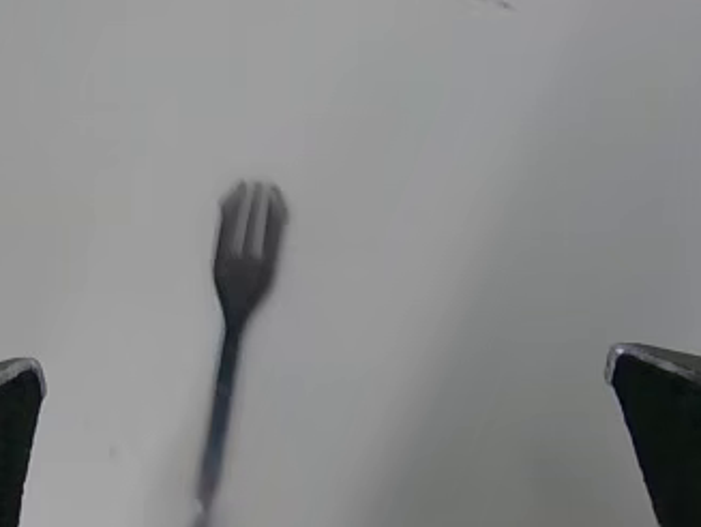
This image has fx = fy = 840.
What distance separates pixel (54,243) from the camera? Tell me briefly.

Pixel (54,243) sits 18.9 centimetres from the camera.

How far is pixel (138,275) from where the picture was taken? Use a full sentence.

Relative to the camera, pixel (138,275) sits at a depth of 18.8 centimetres.

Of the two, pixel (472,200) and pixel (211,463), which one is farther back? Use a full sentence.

From the camera's viewpoint, the farther of pixel (472,200) and pixel (211,463) is pixel (472,200).

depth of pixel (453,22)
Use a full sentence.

The distance from the camera to pixel (453,22) comes out to 22.1 centimetres.

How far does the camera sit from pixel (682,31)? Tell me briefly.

Pixel (682,31) has a depth from the camera of 22.5 centimetres.

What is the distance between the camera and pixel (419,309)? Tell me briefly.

Pixel (419,309) has a depth from the camera of 19.1 centimetres.

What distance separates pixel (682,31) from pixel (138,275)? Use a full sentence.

The vector from pixel (682,31) to pixel (138,275) has a length of 14.9 centimetres.

